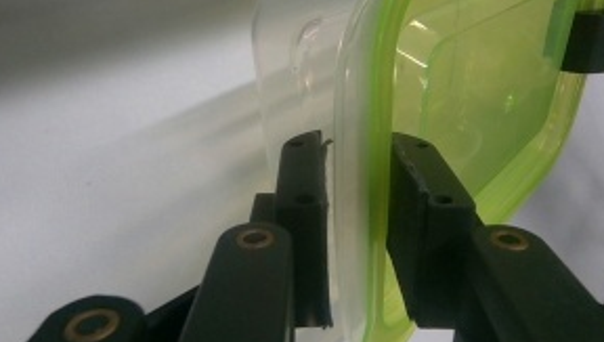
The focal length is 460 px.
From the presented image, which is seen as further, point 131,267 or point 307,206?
point 131,267

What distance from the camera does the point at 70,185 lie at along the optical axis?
13.5 centimetres

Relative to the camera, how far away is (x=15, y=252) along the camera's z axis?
0.124m

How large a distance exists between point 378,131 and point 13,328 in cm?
10.6

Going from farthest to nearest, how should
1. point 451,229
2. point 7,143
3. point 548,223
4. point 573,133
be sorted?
point 573,133 → point 548,223 → point 7,143 → point 451,229

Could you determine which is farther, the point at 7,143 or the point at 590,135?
the point at 590,135

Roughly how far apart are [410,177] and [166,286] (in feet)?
0.298

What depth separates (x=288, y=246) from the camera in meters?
0.073

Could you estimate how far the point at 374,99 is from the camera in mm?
91

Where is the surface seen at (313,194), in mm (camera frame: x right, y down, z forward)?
(2, 4, 85)

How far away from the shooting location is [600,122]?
14.40 inches

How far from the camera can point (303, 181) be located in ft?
0.292

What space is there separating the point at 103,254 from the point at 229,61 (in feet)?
0.269

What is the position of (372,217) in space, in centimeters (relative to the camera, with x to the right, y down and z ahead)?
(1.6, 1.0, 10.0)

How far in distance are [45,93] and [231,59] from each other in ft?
0.212

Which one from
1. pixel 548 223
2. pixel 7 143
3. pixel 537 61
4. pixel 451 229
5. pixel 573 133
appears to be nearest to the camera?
pixel 451 229

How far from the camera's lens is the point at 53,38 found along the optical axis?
14.0 centimetres

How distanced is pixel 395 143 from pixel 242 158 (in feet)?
0.261

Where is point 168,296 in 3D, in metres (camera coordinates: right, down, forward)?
(-0.041, 0.040, 0.144)

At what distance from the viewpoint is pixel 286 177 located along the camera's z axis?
0.092 metres

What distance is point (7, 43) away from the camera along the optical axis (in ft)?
0.436

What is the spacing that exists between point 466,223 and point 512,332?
0.080 feet
